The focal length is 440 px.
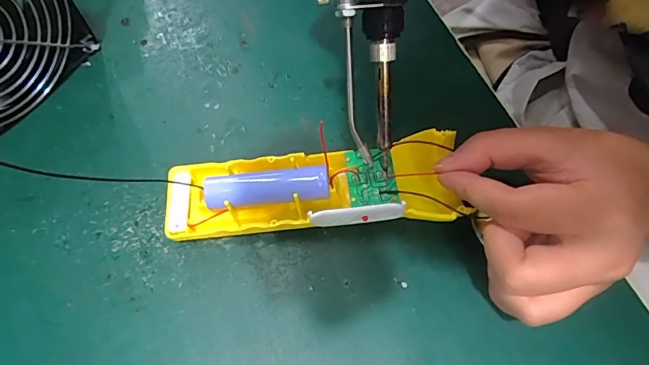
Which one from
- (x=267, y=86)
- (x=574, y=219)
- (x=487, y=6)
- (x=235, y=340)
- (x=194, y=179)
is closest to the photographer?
(x=574, y=219)

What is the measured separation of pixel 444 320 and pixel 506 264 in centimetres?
5.7

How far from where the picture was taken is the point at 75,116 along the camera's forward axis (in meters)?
0.280

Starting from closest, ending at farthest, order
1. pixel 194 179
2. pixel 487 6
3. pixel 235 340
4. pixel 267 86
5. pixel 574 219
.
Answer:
pixel 574 219
pixel 235 340
pixel 194 179
pixel 267 86
pixel 487 6

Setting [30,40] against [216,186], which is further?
[30,40]

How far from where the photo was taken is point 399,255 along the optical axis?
0.801 feet

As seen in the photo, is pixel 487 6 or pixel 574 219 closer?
pixel 574 219

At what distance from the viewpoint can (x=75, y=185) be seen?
0.851 feet

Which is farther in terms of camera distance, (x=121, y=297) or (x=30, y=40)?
(x=30, y=40)

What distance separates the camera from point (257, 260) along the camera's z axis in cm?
24.3

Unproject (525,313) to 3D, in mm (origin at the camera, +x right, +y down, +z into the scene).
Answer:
(91, 59, 197)

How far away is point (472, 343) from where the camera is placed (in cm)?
22.6

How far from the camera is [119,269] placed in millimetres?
239

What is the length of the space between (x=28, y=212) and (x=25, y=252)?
0.024 metres

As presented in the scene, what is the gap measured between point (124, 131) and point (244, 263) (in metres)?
0.119

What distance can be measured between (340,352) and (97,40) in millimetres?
264

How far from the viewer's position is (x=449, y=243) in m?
0.247

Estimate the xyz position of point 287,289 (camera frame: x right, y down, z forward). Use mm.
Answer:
(-20, 58, 237)

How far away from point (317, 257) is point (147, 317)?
0.315 ft

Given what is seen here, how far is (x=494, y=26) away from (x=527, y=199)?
0.853 feet

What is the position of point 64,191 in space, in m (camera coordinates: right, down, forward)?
(-0.155, 0.006, 0.258)

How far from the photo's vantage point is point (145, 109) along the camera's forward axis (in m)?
0.283

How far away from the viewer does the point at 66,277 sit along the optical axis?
237mm
